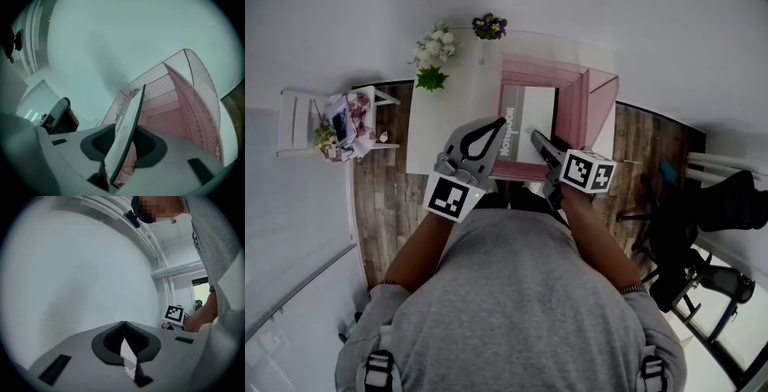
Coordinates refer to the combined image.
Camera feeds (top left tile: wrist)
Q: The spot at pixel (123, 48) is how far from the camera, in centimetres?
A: 33.2 centimetres
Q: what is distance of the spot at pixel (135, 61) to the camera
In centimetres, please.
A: 36.9 centimetres
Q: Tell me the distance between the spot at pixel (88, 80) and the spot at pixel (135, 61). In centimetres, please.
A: 53.7 centimetres
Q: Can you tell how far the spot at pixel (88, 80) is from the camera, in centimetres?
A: 59.6 centimetres
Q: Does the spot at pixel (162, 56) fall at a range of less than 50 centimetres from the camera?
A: yes
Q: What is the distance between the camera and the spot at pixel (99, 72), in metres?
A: 0.502 metres
